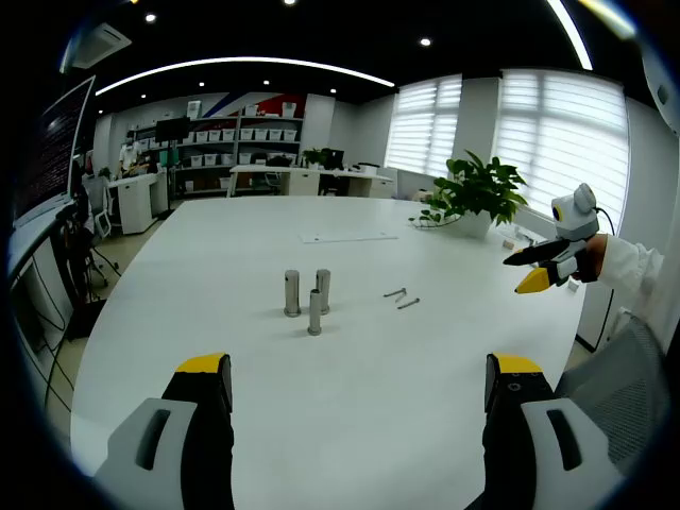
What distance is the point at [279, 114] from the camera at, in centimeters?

397.4

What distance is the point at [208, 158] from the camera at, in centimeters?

328.3

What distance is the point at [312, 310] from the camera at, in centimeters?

25.2

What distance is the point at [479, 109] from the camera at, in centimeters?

200.5

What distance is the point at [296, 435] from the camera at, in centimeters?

14.5

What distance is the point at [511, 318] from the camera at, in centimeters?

31.9

